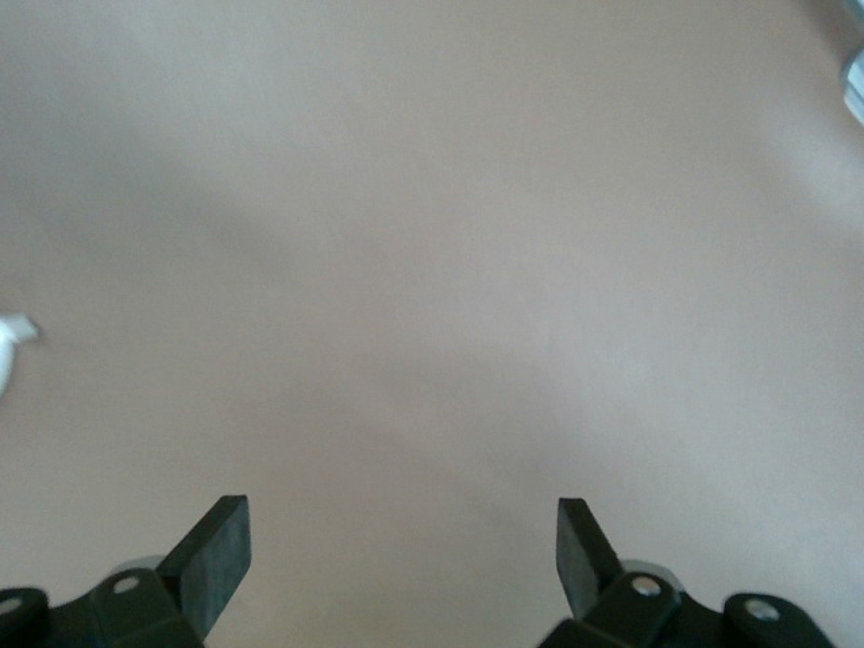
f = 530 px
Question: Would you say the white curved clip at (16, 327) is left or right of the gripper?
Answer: Left.

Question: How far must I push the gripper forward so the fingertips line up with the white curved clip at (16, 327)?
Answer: ~205mm.

